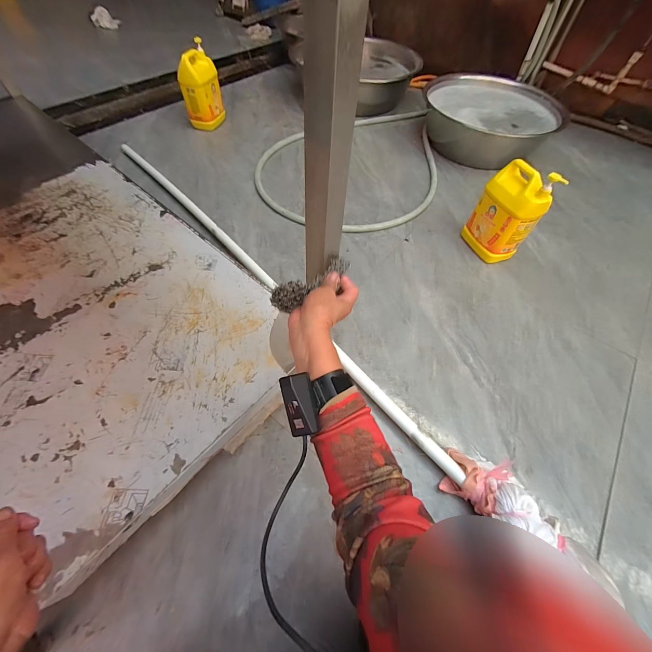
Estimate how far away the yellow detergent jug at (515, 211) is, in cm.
99.4
